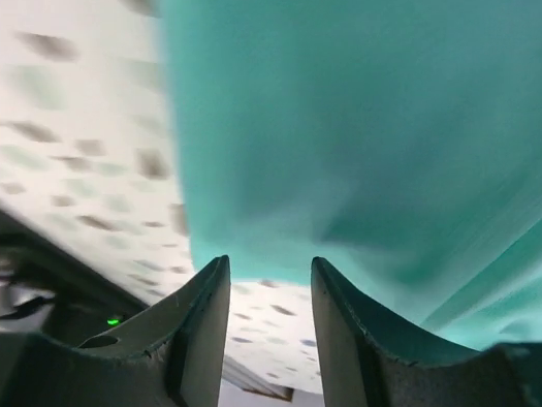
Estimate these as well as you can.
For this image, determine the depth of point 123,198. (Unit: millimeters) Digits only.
181

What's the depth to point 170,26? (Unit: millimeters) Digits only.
97

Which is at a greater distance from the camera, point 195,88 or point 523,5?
point 195,88

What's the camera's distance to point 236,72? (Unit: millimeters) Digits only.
103

